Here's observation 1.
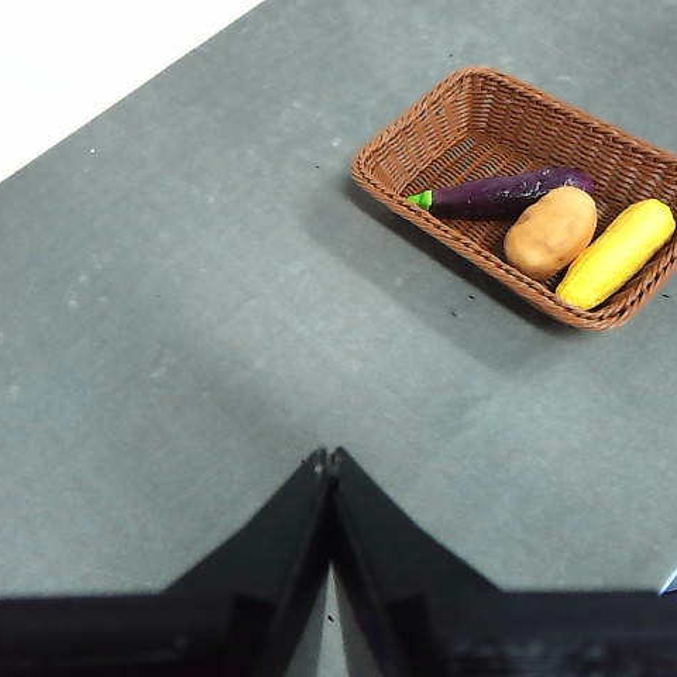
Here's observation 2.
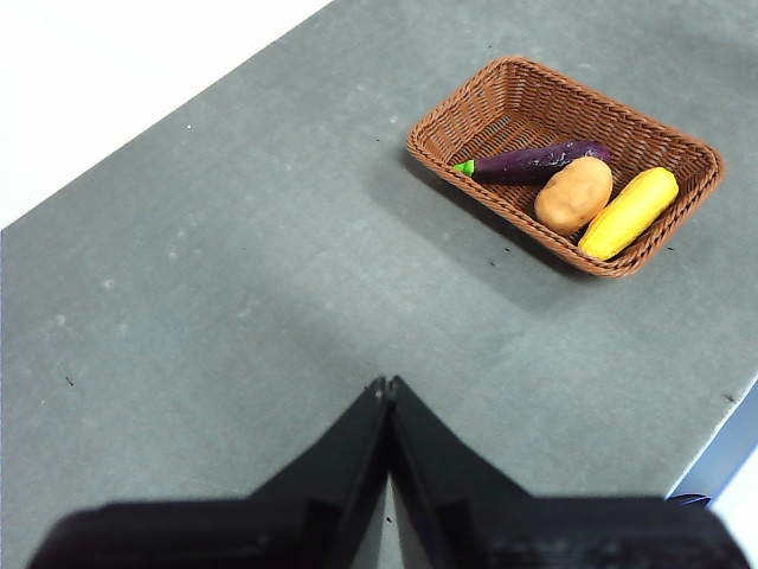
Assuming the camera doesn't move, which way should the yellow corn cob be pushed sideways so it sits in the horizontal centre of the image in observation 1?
left
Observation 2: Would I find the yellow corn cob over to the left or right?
right
